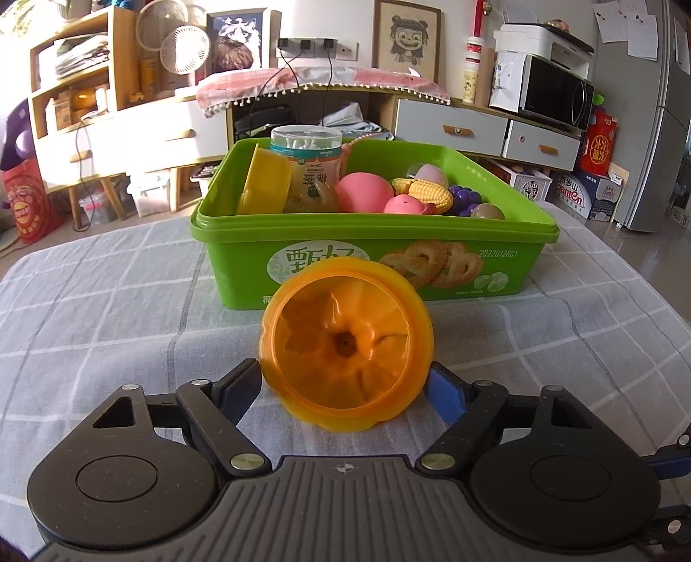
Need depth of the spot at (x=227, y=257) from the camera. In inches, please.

6.7 inches.

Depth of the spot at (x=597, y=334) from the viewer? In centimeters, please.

20.6 centimeters.

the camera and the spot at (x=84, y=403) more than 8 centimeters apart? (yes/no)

Yes.

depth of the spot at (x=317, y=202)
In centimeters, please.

23.6 centimeters.

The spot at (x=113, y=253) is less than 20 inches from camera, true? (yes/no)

Yes.

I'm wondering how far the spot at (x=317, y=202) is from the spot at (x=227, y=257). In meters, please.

0.092 meters.

